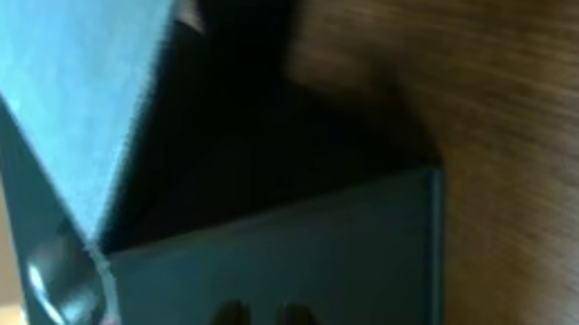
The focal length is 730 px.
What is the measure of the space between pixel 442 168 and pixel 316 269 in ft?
0.12

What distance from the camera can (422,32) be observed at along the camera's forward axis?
0.539 ft

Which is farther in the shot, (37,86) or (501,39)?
(37,86)

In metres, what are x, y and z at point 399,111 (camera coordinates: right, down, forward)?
(0.027, -0.013, 0.179)

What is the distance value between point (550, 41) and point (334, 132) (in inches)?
2.68

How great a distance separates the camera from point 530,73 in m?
0.14

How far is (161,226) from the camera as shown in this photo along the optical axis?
0.14 metres

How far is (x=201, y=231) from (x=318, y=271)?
0.104ft

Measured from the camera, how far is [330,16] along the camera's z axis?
7.72 inches

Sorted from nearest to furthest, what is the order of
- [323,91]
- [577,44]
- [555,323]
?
1. [577,44]
2. [555,323]
3. [323,91]

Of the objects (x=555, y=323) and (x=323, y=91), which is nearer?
(x=555, y=323)

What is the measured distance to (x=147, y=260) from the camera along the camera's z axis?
5.55 inches

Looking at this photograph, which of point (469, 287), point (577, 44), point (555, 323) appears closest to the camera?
point (577, 44)

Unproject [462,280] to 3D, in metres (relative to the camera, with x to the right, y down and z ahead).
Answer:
(0.040, 0.027, 0.176)

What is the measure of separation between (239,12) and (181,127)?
66 mm

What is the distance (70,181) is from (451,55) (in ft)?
0.28

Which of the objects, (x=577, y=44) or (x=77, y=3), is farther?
(x=77, y=3)

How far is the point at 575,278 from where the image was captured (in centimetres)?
14.5

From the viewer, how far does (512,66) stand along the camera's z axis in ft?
0.47

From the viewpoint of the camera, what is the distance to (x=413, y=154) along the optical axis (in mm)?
175

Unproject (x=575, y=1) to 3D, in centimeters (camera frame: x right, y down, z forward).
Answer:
(5.0, -2.8, 12.6)

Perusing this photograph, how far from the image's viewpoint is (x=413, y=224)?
17.3 cm

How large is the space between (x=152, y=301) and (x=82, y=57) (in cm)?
5.4
